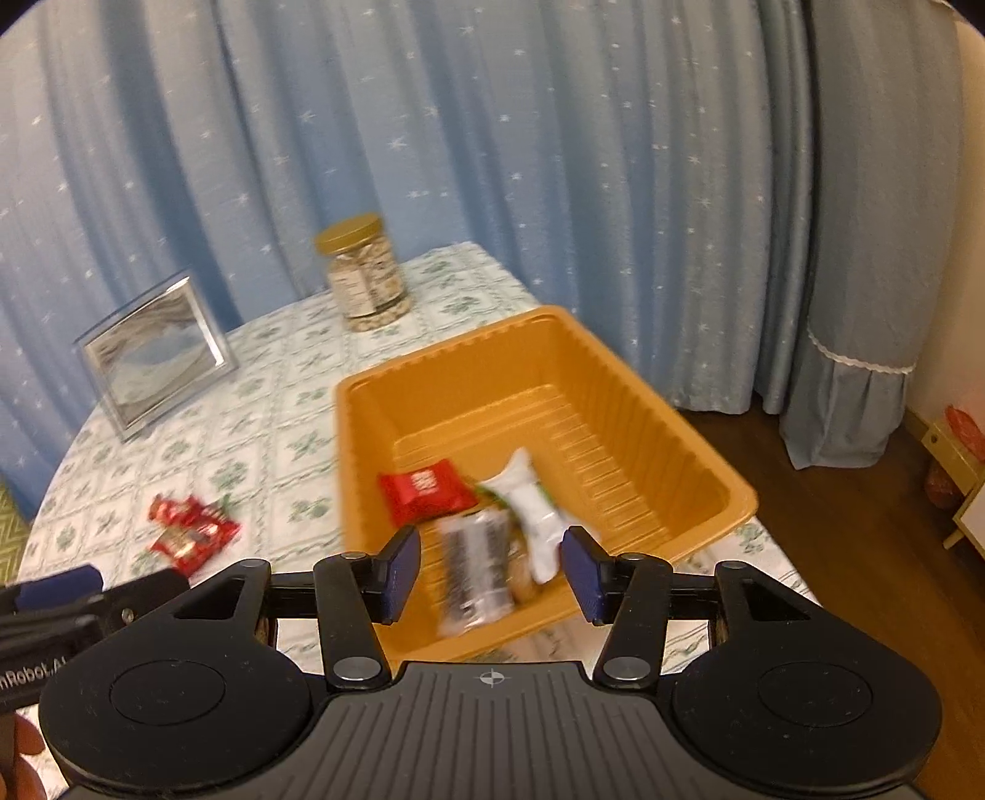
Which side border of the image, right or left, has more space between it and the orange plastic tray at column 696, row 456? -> left
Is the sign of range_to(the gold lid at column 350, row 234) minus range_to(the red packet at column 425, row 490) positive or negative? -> positive
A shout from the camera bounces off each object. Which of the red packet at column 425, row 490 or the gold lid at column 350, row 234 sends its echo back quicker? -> the red packet
